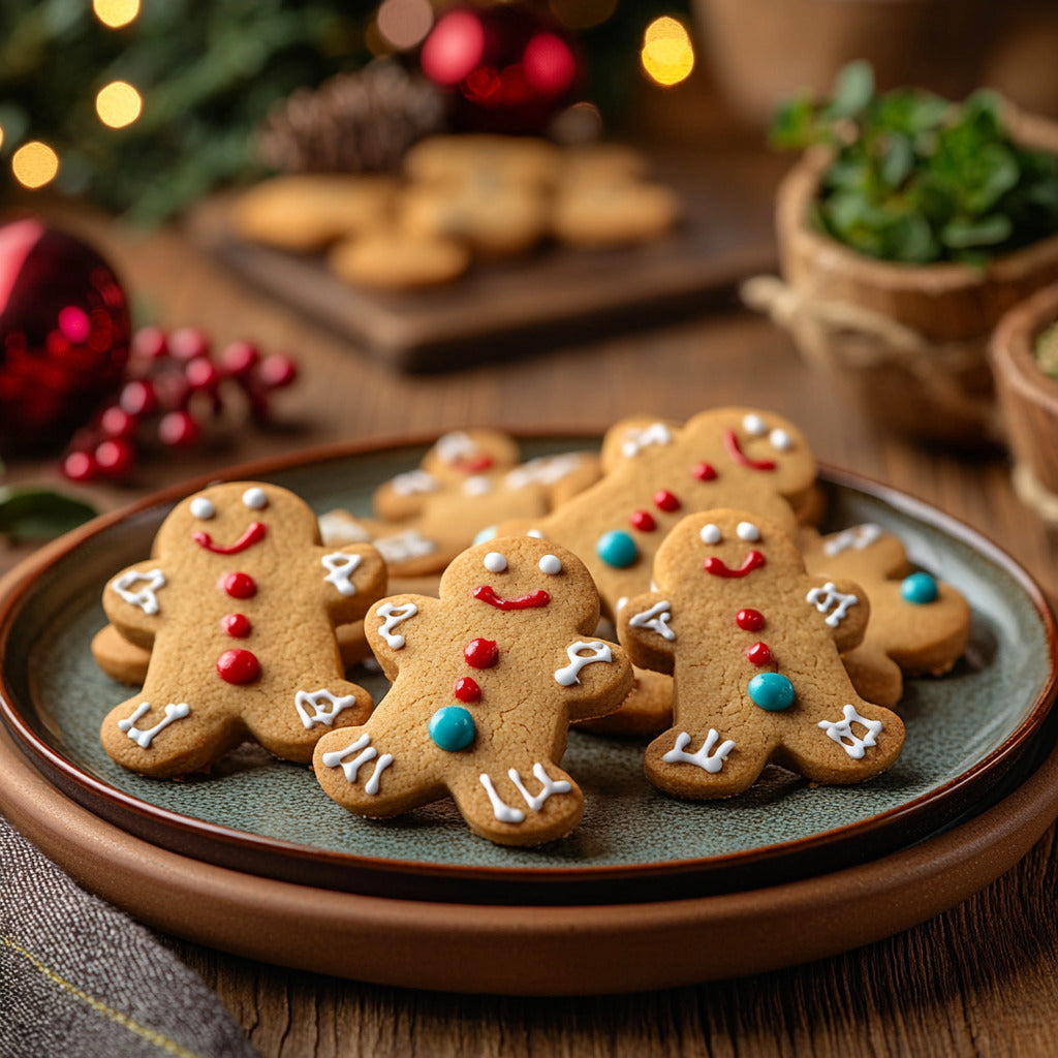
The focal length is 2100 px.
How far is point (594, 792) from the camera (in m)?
0.560
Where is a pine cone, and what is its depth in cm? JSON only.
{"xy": [350, 123], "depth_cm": 98.7}
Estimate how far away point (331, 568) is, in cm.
59.4
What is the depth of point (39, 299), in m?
0.754
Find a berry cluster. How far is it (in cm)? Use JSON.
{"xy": [172, 399], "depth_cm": 80.2}
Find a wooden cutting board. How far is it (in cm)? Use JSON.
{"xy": [539, 277], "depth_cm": 90.6}
